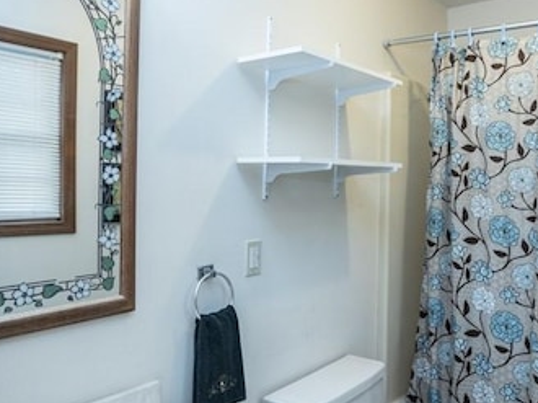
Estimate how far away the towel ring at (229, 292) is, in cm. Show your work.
Endpoints: (208, 266), (208, 314)
True size ≈ 13.8 cm
Size in the image = 314 - 266 = 48 px
Focal length ≈ 490 px
Depth = focal length * true size / size in the image = 490 * 13.8 / 48 = 140.9 cm
